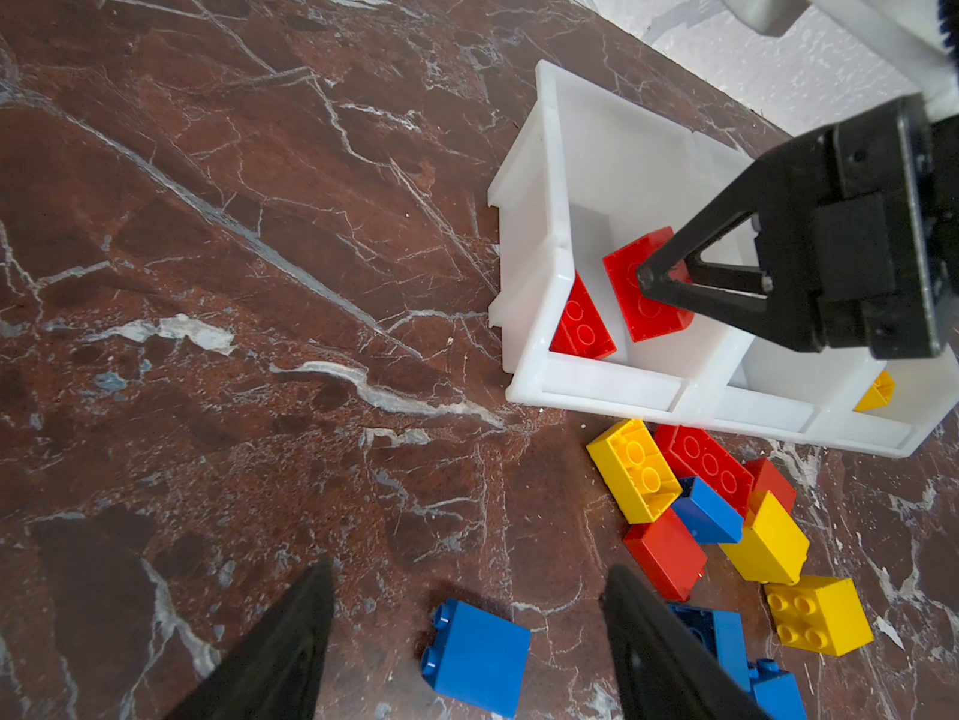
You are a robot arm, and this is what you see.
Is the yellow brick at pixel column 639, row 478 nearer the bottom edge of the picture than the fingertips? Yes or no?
no
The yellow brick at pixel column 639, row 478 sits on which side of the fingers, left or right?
right
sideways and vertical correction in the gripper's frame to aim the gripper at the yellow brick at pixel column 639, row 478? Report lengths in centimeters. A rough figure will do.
right: 10 centimeters, down: 7 centimeters
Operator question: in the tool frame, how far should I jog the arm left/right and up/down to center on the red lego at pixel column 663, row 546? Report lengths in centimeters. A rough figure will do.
right: 11 centimeters, down: 10 centimeters
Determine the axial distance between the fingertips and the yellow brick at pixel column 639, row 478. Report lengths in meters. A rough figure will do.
roughly 0.12 meters
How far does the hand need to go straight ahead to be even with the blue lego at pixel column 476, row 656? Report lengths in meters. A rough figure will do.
roughly 0.04 meters
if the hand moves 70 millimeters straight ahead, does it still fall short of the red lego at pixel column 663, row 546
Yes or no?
yes
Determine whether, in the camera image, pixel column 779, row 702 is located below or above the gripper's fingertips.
below
